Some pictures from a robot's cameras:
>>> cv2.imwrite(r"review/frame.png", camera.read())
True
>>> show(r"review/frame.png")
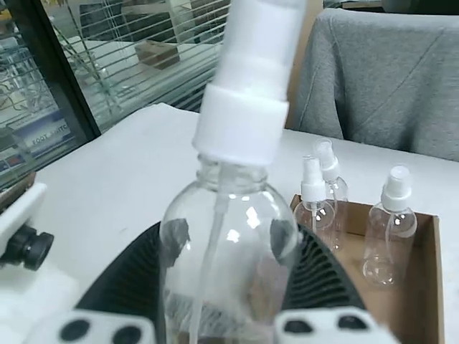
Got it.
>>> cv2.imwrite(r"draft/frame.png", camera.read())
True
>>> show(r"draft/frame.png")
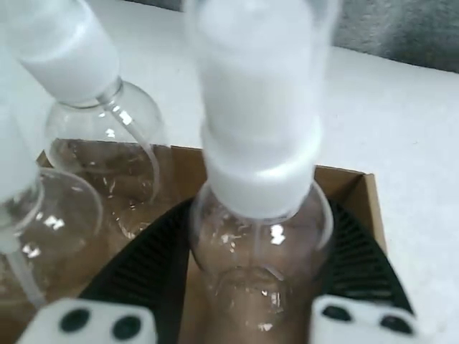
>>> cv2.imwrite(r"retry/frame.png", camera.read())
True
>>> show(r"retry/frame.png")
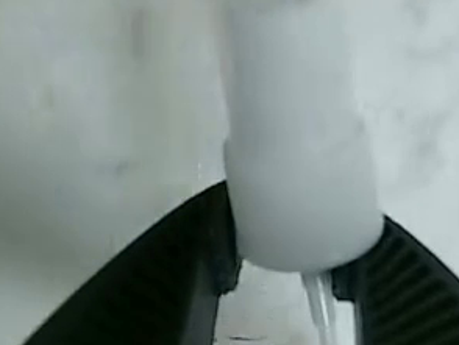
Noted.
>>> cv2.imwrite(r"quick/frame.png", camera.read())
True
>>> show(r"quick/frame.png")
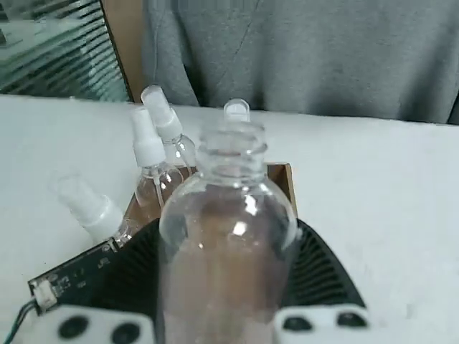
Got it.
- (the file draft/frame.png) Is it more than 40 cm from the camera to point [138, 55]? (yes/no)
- No.
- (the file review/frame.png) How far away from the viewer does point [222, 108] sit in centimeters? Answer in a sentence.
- I'd estimate 7.9 cm.
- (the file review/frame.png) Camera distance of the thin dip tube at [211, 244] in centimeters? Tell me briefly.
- 9.2 cm.
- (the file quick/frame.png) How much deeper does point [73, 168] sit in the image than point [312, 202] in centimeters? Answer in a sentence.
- My estimate is 6.9 cm.
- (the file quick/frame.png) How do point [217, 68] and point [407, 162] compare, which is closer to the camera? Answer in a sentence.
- That would be point [407, 162].
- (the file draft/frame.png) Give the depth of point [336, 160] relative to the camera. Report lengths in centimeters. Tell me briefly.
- 22.9 cm from the camera.
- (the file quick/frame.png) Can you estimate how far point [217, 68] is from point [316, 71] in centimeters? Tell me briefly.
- About 13.7 cm apart.
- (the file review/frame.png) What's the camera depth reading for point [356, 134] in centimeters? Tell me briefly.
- Somewhere near 54.4 cm.
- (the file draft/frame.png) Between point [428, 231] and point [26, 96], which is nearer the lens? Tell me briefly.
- Looks like point [428, 231].
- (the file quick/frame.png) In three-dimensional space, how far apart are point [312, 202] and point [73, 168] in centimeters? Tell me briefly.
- 30.3 cm
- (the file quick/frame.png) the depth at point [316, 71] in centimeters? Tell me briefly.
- Close to 41.2 cm.
